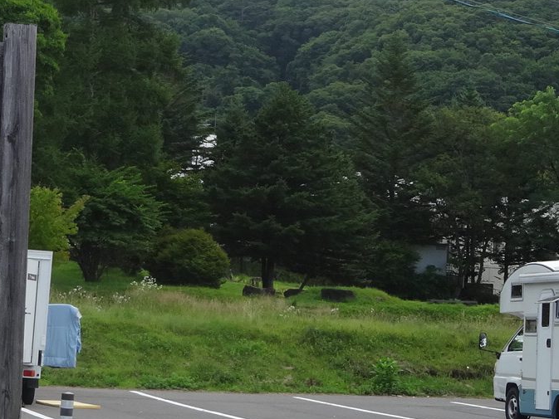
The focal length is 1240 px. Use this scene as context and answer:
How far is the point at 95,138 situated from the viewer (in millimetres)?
53763

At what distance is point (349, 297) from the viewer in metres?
54.8

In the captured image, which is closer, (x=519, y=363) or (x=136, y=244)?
(x=519, y=363)

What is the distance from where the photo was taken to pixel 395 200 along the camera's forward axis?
7985 cm

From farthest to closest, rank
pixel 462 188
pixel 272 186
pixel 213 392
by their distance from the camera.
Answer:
pixel 462 188, pixel 272 186, pixel 213 392

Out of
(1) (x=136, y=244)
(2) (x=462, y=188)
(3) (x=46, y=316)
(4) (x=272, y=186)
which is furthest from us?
(2) (x=462, y=188)

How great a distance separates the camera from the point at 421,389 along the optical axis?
99.0 feet

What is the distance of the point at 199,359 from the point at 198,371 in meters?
0.77

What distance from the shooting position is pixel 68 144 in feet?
176

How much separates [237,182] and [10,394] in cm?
5271

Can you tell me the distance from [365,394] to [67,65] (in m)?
25.3

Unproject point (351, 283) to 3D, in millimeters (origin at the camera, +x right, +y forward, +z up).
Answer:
(3990, 68491, -4098)

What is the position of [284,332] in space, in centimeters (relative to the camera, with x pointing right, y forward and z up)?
(13, 3236, -322)

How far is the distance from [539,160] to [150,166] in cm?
2969

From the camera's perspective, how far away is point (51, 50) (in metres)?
44.2

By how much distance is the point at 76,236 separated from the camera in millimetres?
47450

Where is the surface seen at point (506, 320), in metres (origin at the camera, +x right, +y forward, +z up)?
(7.40, 40.49, -3.64)

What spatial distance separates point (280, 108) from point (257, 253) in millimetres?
7441

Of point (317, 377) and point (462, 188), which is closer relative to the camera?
point (317, 377)

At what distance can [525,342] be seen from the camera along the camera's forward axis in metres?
21.2

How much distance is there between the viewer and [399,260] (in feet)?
231

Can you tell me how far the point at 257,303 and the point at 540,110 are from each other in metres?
40.9
